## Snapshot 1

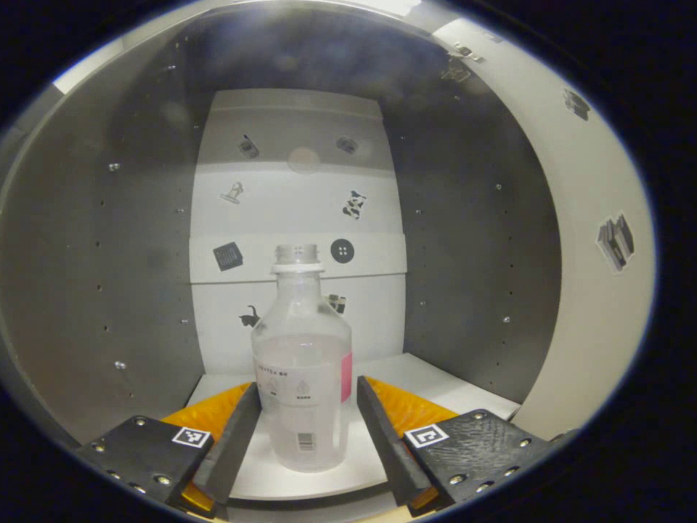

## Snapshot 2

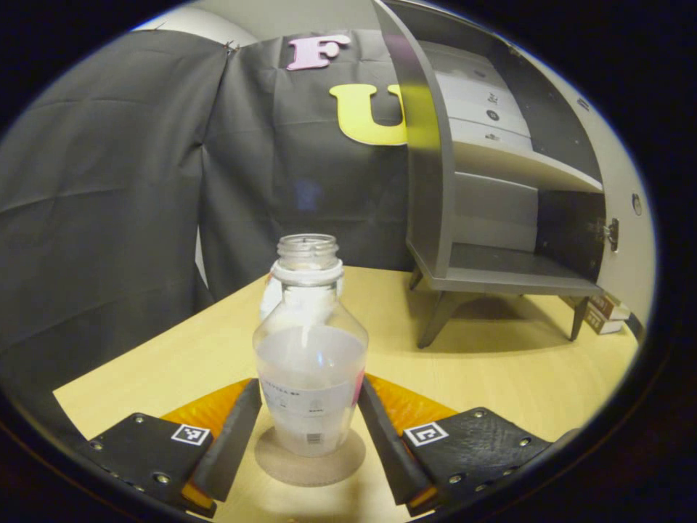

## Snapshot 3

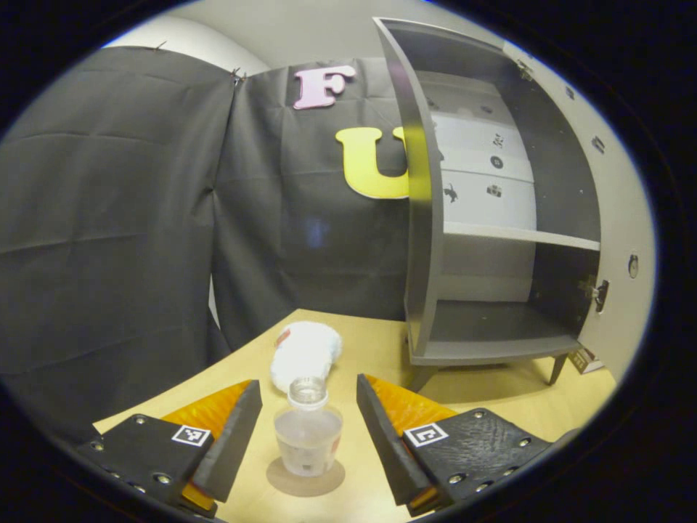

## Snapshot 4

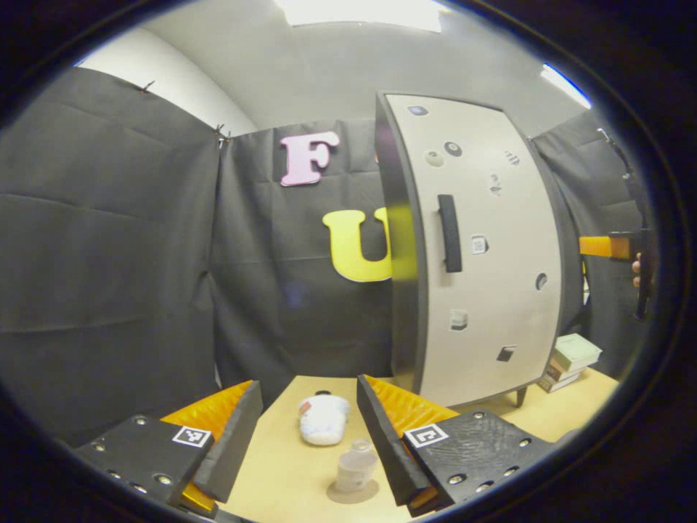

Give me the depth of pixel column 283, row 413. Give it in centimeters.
52.5
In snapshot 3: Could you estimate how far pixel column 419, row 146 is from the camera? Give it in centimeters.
32.7
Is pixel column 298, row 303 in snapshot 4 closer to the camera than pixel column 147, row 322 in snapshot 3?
no
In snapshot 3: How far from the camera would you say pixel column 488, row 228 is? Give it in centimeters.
28.4
